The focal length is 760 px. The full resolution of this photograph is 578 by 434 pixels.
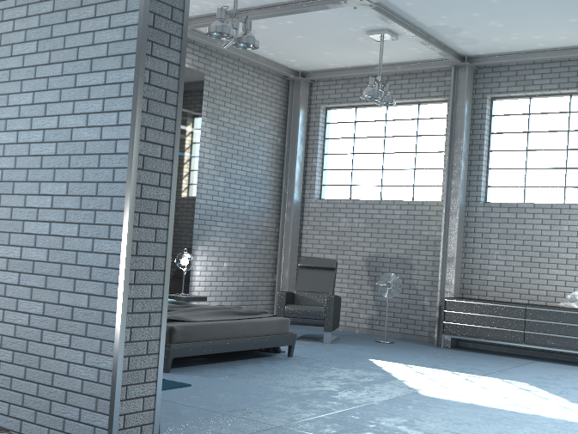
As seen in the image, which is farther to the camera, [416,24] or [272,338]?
[416,24]

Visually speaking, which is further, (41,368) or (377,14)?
(377,14)

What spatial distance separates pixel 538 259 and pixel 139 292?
284 inches

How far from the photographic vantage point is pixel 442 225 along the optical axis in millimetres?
10388

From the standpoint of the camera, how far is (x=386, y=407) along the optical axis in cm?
583

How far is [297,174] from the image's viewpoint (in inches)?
472

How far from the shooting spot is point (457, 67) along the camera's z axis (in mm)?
10535

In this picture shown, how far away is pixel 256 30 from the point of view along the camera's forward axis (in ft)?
33.0

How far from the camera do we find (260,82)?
11.7m

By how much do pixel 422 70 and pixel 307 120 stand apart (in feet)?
7.21

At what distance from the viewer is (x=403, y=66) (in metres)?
11.1

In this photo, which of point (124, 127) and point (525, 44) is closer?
point (124, 127)

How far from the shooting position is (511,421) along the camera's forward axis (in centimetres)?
557

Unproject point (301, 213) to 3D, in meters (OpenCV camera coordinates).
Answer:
(0.21, -0.05, 12.20)

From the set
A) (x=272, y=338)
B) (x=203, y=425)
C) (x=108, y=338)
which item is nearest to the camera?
(x=108, y=338)

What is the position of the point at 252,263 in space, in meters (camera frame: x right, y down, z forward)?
(-0.56, 0.71, 11.67)

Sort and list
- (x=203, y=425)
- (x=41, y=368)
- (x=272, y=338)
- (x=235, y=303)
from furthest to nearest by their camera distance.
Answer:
(x=235, y=303) > (x=272, y=338) > (x=203, y=425) > (x=41, y=368)

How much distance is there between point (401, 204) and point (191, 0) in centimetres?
420

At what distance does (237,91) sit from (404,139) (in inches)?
102

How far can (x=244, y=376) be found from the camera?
6882 mm

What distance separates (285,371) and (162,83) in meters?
4.03

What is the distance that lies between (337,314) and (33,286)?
6336mm

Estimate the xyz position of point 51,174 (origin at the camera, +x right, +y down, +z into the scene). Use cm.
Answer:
(-128, -23, 420)
